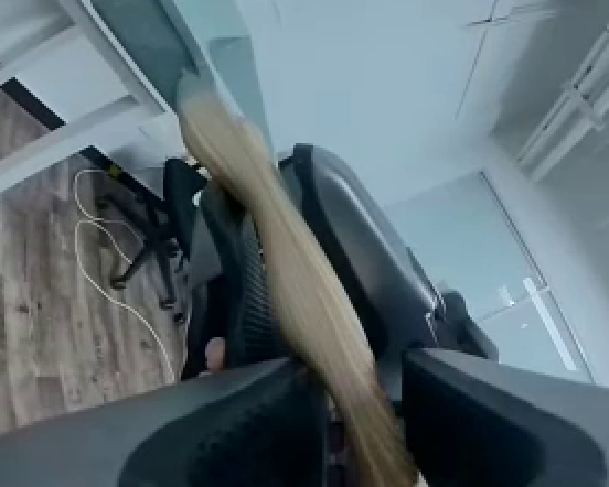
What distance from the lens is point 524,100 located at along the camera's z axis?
2.190 meters

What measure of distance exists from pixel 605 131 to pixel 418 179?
1.587 meters

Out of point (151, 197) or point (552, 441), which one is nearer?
point (552, 441)

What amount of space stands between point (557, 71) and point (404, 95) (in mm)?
1437

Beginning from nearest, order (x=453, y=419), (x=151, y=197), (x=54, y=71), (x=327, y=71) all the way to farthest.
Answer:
(x=453, y=419) → (x=54, y=71) → (x=327, y=71) → (x=151, y=197)

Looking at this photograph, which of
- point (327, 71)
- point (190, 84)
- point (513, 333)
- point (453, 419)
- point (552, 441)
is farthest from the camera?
point (513, 333)

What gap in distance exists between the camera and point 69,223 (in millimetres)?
1303

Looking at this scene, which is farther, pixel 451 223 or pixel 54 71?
pixel 451 223

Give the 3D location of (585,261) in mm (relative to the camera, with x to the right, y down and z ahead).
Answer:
(2291, 219, 2196)

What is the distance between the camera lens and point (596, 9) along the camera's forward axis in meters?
1.355

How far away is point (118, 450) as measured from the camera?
0.173 ft

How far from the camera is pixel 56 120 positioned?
1221 mm

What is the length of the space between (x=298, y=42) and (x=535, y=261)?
2386mm

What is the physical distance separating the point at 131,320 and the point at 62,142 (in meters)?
1.055

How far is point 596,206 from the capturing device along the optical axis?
7.190 ft

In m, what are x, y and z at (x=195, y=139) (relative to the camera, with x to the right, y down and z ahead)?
(-0.037, -0.034, 0.106)

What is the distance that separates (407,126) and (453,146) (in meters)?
0.775

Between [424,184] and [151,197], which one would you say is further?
[424,184]

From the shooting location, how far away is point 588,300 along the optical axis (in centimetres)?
214.3

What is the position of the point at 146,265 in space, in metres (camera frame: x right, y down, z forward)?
(-0.869, 0.134, 1.809)

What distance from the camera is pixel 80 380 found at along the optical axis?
3.573 feet

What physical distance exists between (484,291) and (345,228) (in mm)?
2681

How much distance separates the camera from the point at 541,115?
2.471 m
